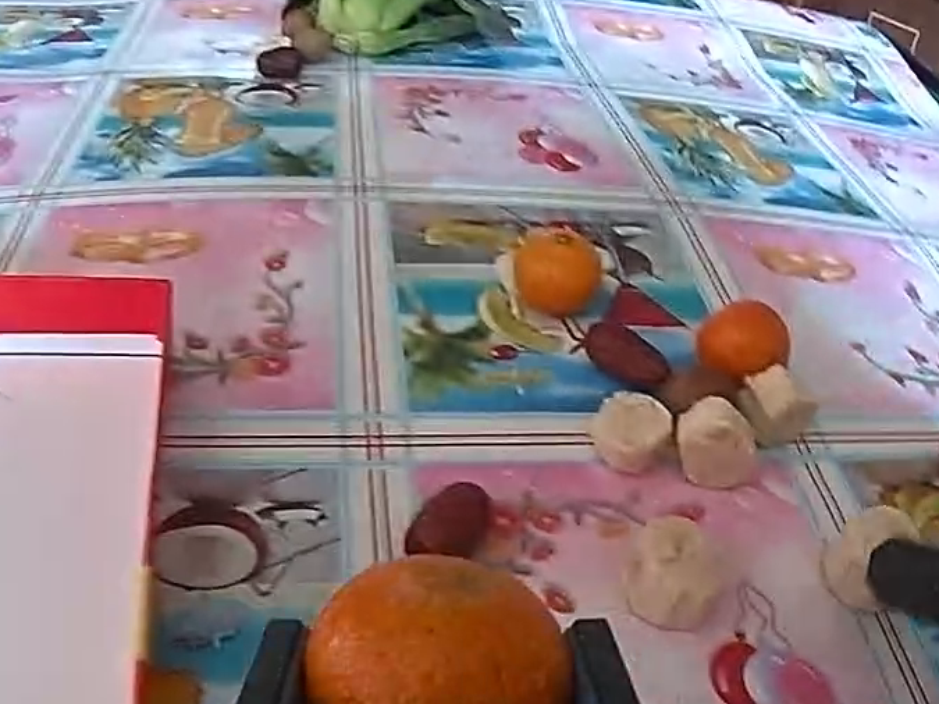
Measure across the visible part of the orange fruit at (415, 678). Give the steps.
Physical span ≈ 3.2 cm
Opposite edges: (305, 678), (571, 678)
Span in the image = 571 − 305 = 266 px
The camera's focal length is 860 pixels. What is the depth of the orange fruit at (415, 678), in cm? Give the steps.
Depth = focal length × physical span / span in the image = 860 × 3.2 / 266 = 10.3 cm
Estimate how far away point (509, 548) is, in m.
0.226
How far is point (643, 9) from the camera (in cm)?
57.3
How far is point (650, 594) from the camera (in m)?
0.211
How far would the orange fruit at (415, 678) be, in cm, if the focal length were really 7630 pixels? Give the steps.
Depth = focal length × physical span / span in the image = 7630 × 3.2 / 266 = 91.8 cm
